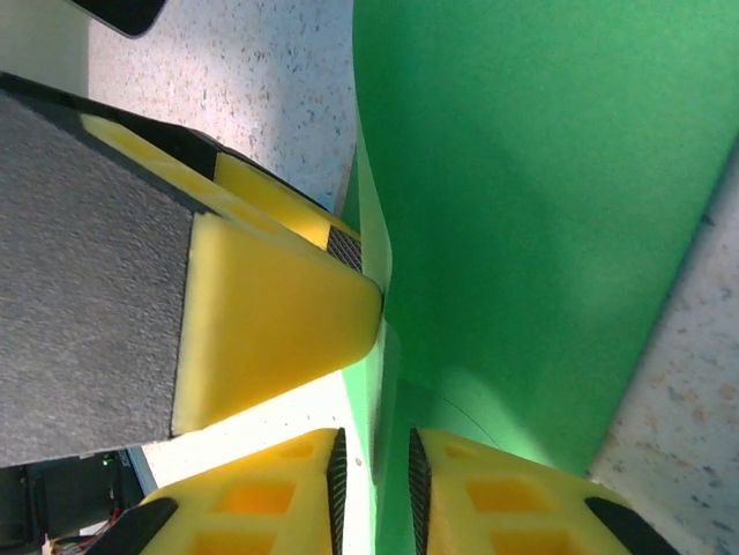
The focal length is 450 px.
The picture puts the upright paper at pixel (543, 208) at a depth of 9.5 cm.
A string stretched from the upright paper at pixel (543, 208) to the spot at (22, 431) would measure 10.0 cm.
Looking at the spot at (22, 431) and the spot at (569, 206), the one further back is the spot at (569, 206).
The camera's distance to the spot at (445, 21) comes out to 11.1 cm.
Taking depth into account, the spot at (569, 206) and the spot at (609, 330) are 2.5 cm apart.
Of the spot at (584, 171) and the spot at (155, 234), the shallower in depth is the spot at (155, 234).
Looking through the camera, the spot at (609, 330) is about 8.6 cm away.
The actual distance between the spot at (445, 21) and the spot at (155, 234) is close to 9.0 cm.
